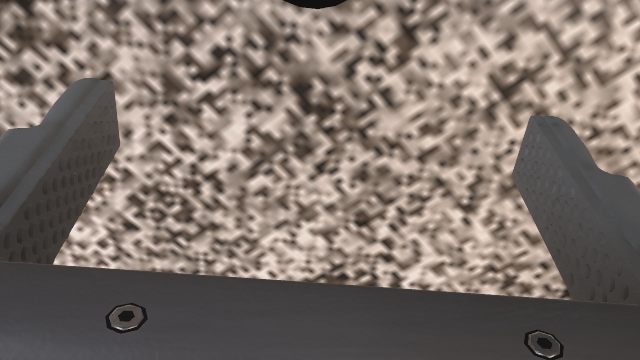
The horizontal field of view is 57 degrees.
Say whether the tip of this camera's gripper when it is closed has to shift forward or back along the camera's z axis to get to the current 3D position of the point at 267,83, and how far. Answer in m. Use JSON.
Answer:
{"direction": "forward", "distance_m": 0.128}

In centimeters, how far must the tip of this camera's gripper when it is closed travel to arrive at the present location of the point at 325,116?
13.8

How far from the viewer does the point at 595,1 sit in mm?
259

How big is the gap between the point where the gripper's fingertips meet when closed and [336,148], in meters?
0.148

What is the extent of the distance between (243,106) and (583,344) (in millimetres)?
244

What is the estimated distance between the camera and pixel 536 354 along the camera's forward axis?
0.071m

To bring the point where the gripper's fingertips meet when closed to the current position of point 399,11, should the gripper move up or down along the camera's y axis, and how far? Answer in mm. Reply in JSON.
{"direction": "up", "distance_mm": 62}

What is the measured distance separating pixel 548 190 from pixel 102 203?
26.8cm

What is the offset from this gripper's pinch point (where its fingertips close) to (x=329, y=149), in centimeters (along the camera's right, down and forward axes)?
(0.4, -0.2, 14.9)

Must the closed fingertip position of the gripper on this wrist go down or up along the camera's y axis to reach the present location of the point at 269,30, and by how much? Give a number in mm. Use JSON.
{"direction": "up", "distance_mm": 56}

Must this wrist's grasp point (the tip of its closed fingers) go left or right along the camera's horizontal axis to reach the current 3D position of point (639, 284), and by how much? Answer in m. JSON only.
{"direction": "right", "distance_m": 0.056}

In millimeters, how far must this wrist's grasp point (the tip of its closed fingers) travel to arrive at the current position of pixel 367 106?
136

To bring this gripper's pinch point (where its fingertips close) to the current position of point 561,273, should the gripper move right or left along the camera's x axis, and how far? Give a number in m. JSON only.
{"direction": "right", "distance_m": 0.054}

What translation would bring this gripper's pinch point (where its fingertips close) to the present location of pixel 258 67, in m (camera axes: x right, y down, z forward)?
(-0.030, -0.041, 0.123)

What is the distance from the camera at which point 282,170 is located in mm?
322

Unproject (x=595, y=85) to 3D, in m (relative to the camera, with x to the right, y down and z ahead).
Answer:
(0.131, -0.045, 0.282)

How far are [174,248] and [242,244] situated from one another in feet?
0.139

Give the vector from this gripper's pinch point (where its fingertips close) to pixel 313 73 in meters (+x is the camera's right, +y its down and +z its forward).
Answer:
(-0.004, -0.038, 0.124)

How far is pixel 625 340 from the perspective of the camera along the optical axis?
74 millimetres

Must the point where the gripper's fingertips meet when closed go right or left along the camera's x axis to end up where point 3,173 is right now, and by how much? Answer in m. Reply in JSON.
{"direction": "left", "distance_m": 0.061}
